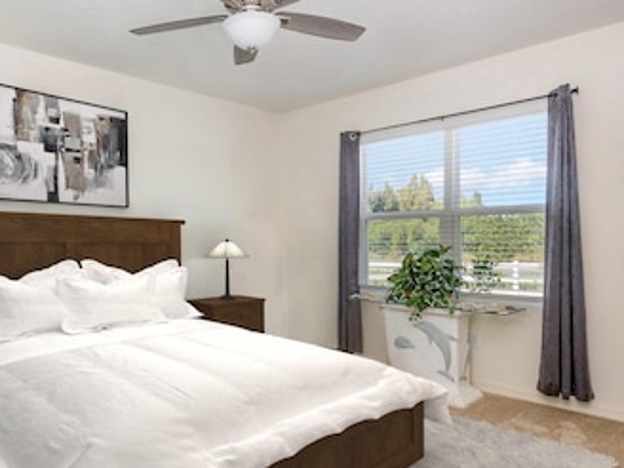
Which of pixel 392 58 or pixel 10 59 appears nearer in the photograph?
pixel 10 59

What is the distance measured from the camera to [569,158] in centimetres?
377

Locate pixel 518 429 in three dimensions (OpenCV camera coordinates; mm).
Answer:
(1258, 1224, 3415)

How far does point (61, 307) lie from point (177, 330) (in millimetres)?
716

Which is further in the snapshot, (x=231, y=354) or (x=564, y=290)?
(x=564, y=290)

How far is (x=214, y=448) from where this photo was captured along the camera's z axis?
1758mm

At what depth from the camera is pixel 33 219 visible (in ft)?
11.1

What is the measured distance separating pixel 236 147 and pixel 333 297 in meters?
1.78

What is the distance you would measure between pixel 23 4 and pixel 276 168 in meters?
3.07

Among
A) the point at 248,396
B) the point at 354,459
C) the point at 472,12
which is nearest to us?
the point at 248,396

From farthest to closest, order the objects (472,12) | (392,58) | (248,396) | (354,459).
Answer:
(392,58), (472,12), (354,459), (248,396)

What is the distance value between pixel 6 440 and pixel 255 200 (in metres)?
3.75

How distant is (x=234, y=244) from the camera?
16.1 ft

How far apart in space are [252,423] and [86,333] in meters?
1.49

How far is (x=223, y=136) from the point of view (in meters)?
4.96

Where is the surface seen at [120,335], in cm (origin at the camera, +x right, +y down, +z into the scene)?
(-113, 60, 288)

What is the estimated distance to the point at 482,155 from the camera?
433 centimetres

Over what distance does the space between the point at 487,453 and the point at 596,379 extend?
1.29m

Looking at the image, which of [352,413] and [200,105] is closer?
[352,413]

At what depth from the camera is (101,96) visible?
3950mm

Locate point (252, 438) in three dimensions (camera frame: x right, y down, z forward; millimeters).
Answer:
(-233, 759, 1890)

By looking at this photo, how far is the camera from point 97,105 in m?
3.90

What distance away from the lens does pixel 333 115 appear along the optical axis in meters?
5.18
